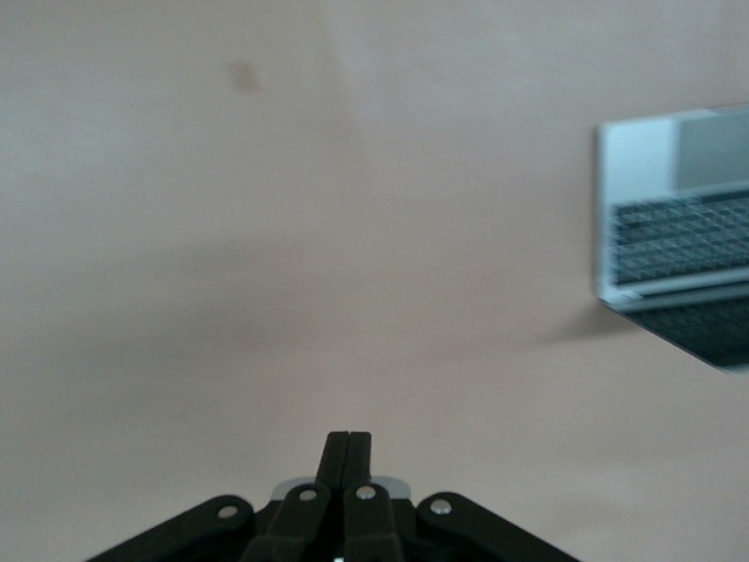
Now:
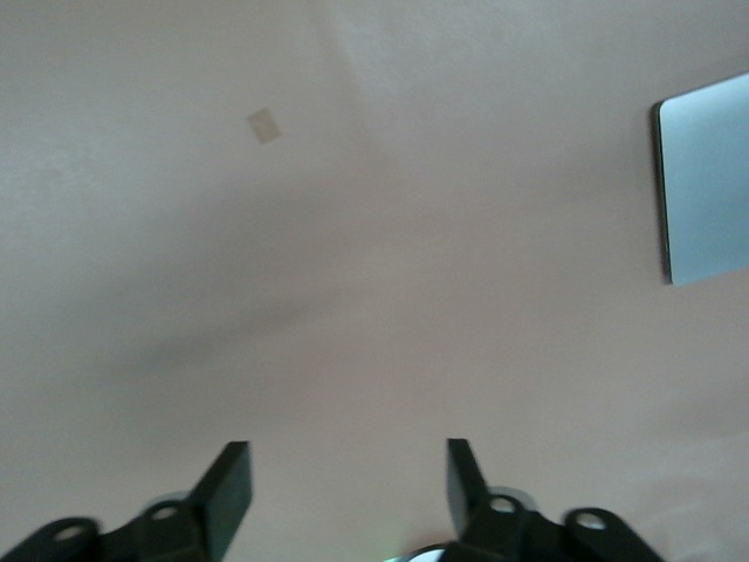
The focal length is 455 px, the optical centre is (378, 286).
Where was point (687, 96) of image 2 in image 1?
[626, 122]
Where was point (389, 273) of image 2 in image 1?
[341, 240]
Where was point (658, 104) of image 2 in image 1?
[600, 124]
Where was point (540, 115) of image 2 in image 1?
[498, 115]
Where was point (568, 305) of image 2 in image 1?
[504, 300]
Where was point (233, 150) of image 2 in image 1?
[213, 95]
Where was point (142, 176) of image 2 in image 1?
[120, 103]
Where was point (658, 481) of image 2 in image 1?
[572, 496]
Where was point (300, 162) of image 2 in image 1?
[274, 117]
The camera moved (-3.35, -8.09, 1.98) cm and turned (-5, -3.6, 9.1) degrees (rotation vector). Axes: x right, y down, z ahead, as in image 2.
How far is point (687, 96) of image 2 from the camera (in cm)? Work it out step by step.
Match in image 1: (626, 122)
Lens distortion: small
Corrected for the turn = (626, 122) rotated by (5, 3.6, -9.1) degrees = (640, 25)
Shift in y = 25 − 96 = -71 px
Pixels from centre = 25 − 286 = -261 px
Depth = (focal length × move down − pixels from centre × move ahead) / shift = (455 × (-8.09) − (-261) × 1.98) / (-71) = (-3680.95 − (-516.78)) / (-71) = -3164.17 / (-71) = 44.6 cm
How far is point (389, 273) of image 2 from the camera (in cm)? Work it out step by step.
Match in image 1: (341, 240)
Lens distortion: small
Corrected for the turn = (341, 240) rotated by (5, 3.6, -9.1) degrees = (359, 204)
Shift in y = 204 − 273 = -69 px
Pixels from centre = 204 − 286 = -82 px
Depth = (focal length × move down − pixels from centre × move ahead) / shift = (455 × (-8.09) − (-82) × 1.98) / (-69) = (-3680.95 − (-162.36)) / (-69) = -3518.59 / (-69) = 51.0 cm
